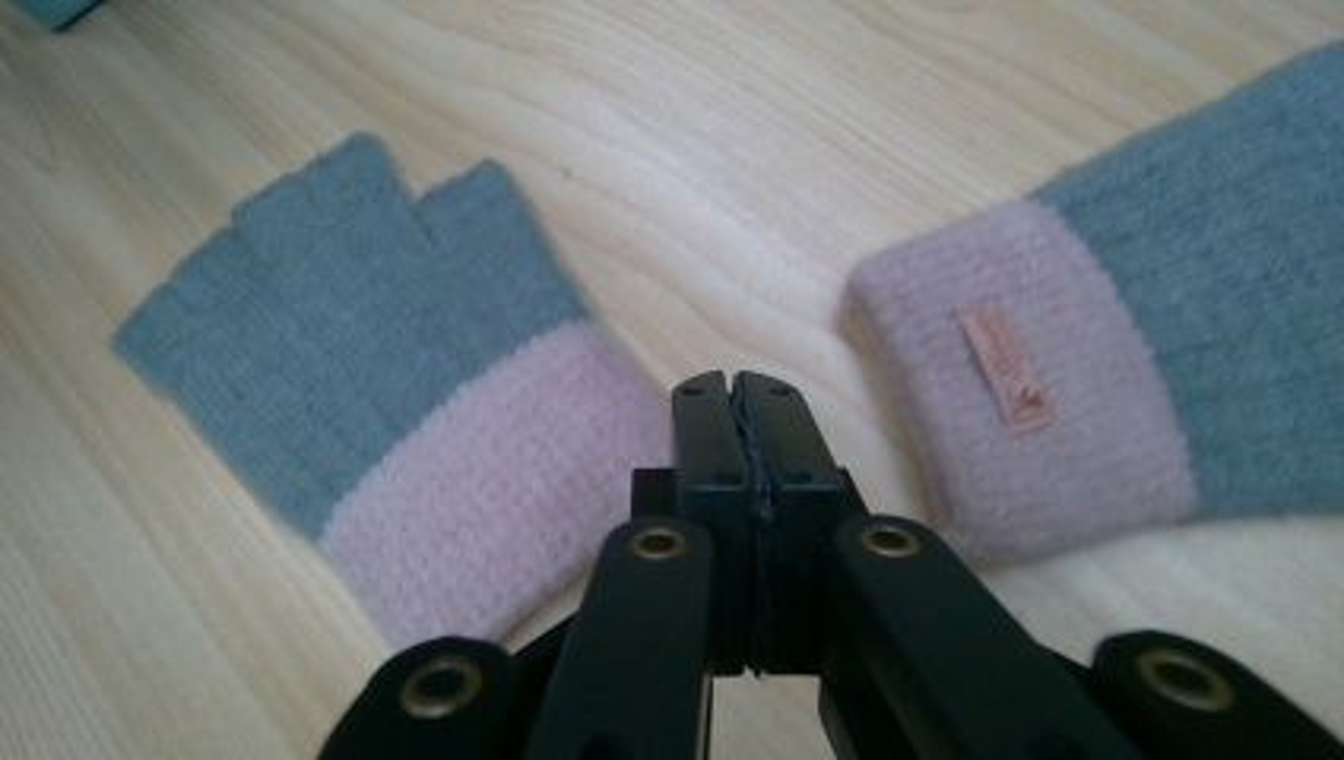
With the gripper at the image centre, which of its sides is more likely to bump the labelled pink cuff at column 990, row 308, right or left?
right
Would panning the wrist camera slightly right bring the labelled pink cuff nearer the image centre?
yes
